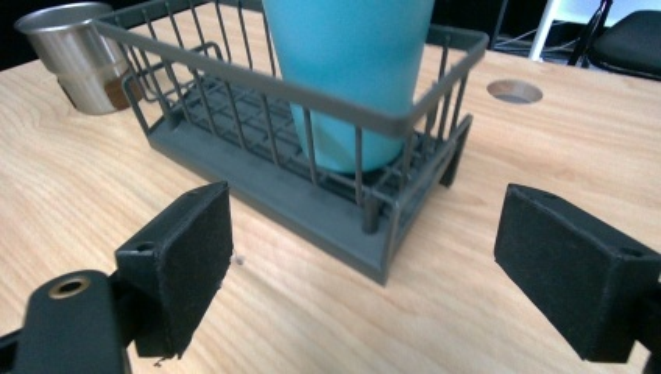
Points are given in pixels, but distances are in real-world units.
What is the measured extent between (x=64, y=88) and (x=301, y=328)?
32.7cm

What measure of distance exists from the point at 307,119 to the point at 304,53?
3.0 centimetres

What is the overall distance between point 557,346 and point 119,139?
34.9cm

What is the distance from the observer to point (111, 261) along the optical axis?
0.670 ft

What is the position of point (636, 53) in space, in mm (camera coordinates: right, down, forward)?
(680, -295, 747)

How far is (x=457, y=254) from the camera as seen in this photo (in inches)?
7.66

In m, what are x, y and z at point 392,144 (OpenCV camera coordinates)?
(0.033, -0.023, 0.180)

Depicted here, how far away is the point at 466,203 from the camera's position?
0.223 meters

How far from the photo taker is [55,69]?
0.301m

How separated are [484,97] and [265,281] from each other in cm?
26.4

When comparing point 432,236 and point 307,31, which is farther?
point 432,236

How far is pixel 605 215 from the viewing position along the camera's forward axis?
0.209 metres

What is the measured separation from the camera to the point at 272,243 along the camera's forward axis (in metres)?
0.207

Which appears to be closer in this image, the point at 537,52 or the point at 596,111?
the point at 596,111

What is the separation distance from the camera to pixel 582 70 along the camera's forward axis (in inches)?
13.81

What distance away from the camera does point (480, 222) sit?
21.1cm

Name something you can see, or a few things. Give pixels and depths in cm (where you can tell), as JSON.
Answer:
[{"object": "steel cup", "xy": [74, 53], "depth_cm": 29.2}, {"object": "teal cup", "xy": [351, 70], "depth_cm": 13.6}, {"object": "dark wire basket", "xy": [234, 156]}]

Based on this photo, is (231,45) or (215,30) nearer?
(231,45)
